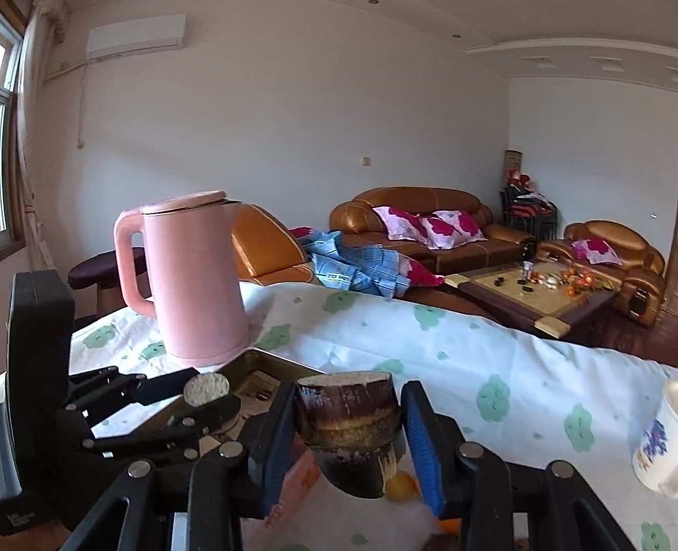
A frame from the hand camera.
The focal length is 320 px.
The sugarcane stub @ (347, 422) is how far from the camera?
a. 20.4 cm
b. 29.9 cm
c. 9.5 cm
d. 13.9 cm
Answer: c. 9.5 cm
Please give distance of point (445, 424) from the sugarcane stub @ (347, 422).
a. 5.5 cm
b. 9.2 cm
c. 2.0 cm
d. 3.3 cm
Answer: d. 3.3 cm
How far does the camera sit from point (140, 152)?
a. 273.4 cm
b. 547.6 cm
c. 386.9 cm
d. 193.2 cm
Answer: d. 193.2 cm
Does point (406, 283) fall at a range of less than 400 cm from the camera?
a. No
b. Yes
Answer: b. Yes
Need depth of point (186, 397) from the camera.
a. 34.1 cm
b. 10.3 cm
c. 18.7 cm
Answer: c. 18.7 cm
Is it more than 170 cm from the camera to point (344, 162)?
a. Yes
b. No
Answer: a. Yes
